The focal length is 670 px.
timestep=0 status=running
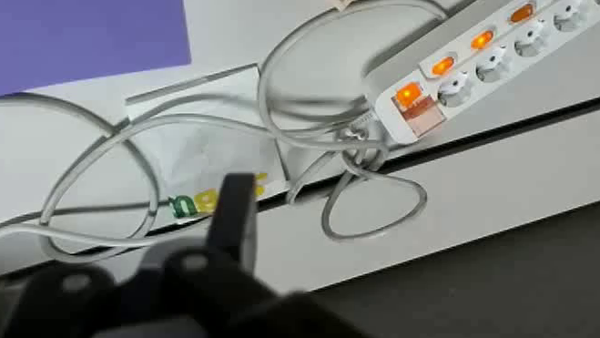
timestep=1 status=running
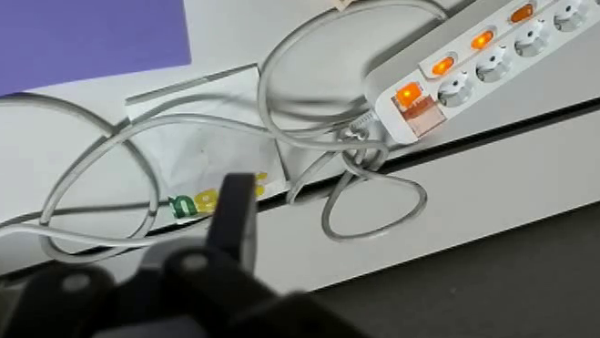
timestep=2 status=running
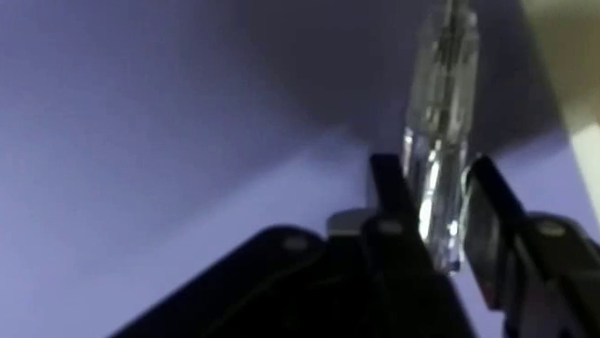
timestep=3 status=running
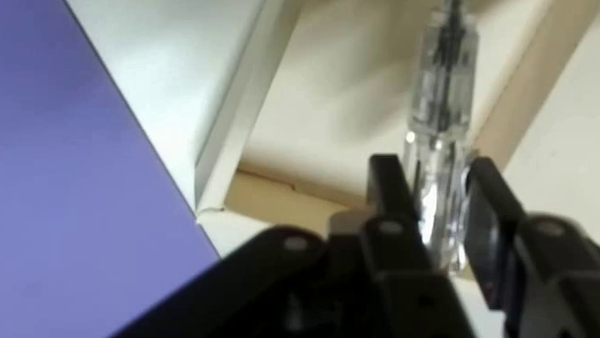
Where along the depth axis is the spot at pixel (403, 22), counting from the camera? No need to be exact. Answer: around 20 cm
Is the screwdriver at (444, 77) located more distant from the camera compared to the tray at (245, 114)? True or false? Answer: false
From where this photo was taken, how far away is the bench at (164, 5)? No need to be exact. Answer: around 19 cm
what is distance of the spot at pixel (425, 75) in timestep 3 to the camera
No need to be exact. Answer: around 16 cm
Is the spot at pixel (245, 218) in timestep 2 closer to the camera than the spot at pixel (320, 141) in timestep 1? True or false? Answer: true
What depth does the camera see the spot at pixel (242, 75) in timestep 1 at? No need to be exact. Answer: around 61 cm
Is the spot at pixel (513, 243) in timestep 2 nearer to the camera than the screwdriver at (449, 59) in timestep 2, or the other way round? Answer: the spot at pixel (513, 243) in timestep 2
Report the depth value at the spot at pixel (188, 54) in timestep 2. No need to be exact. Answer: around 16 cm
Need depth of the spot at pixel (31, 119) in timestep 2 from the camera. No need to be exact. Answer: around 17 cm
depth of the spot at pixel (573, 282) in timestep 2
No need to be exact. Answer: around 10 cm
